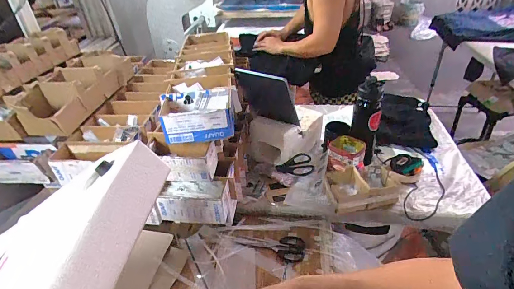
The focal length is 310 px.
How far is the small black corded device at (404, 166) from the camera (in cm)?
91.7
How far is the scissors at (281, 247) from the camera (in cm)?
76.8
